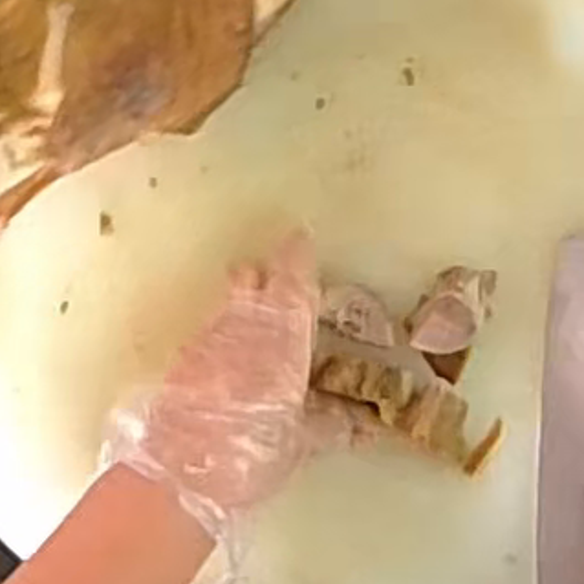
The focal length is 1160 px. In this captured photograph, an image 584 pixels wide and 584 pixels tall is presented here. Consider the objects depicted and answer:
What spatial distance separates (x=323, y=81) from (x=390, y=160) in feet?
0.175

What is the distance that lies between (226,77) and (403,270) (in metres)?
0.132

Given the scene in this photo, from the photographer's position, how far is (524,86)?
23.24 inches

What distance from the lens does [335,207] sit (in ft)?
1.990

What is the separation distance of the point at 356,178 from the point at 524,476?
17.6 cm

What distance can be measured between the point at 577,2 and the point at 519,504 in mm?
255

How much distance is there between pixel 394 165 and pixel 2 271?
0.673 feet

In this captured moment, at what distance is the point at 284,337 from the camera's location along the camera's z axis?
52.9 cm

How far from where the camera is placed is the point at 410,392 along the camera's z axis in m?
0.585

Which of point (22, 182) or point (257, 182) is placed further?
point (257, 182)

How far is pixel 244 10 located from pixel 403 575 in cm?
28.8

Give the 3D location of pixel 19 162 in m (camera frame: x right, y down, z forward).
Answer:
(-0.126, -0.060, 0.553)

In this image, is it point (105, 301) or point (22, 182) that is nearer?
point (22, 182)

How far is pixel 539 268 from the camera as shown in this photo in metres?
0.589

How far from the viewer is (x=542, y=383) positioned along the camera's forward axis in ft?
1.906

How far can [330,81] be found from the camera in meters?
0.604

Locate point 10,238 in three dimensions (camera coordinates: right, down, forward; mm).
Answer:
(-140, -26, 592)

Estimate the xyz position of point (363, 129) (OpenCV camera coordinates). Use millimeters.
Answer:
(37, -84, 604)

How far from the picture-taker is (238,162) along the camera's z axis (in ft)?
1.995

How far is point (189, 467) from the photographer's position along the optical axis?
484mm
